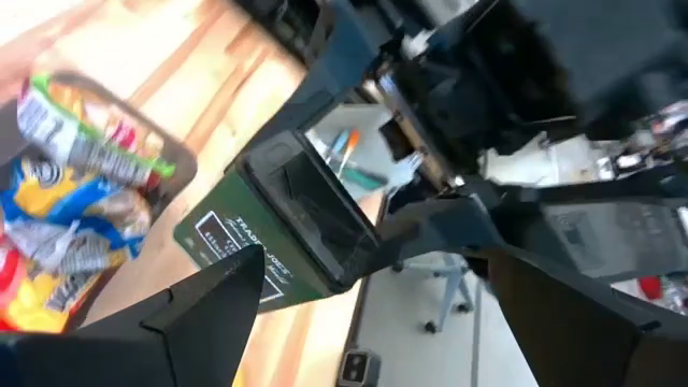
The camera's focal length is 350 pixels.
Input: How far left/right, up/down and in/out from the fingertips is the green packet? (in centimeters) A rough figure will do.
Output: Left 20 cm, then up 1 cm, then forward 16 cm.
